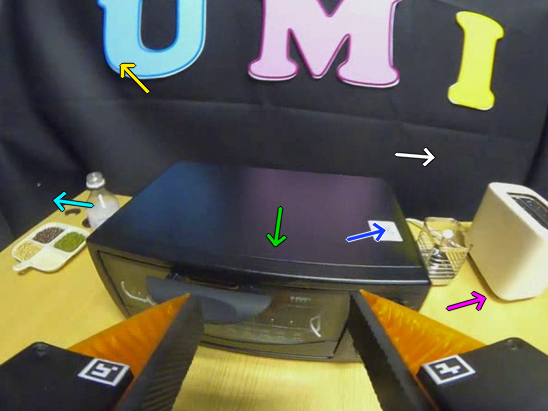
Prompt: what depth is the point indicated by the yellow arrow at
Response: ~658 mm

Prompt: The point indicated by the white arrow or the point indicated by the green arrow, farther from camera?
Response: the point indicated by the white arrow

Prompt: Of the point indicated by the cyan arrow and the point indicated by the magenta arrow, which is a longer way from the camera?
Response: the point indicated by the cyan arrow

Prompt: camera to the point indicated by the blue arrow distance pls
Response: ~290 mm

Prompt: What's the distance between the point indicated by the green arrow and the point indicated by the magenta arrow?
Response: ~396 mm

